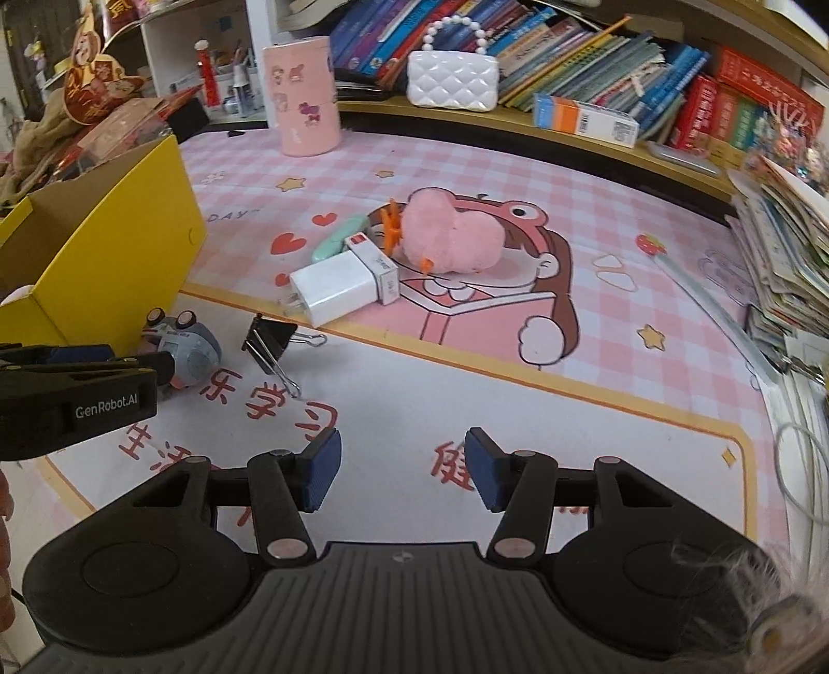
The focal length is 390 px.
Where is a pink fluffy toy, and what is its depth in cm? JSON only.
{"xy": [441, 239], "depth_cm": 27.5}
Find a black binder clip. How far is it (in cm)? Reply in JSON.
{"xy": [269, 338], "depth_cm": 22.6}
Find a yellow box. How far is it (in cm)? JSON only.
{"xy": [108, 244], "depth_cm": 20.5}
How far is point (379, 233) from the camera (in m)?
0.346
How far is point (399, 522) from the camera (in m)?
0.189
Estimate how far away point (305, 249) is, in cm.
34.1
